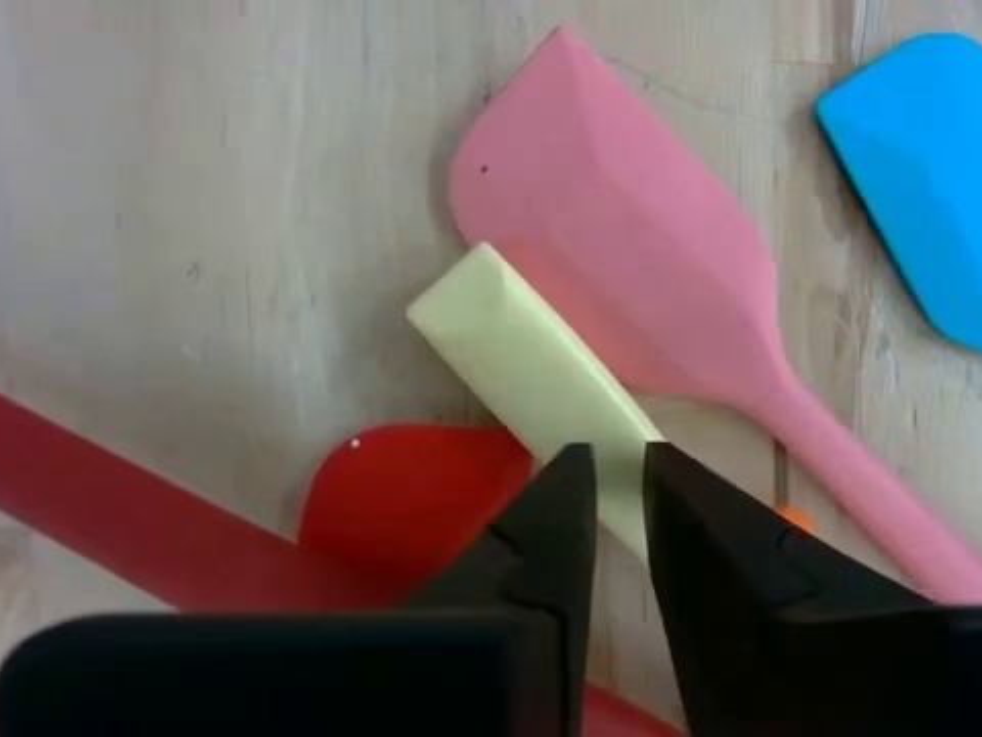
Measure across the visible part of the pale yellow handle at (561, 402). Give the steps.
Real span ≈ 1.8 cm
Edge pixels: (521, 441), (603, 364)
Span in pixels = √((603 − 521)² + (441 − 364)²) = 112 px
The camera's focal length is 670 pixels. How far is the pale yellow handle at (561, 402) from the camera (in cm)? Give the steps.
Depth = focal length × real span / span in pixels = 670 × 1.8 / 112 = 10.8 cm
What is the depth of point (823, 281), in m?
0.125
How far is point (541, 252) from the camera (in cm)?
11.0
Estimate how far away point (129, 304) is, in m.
0.108
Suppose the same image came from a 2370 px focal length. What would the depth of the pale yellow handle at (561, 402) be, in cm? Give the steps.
Depth = focal length × real span / span in pixels = 2370 × 1.8 / 112 = 38.1 cm
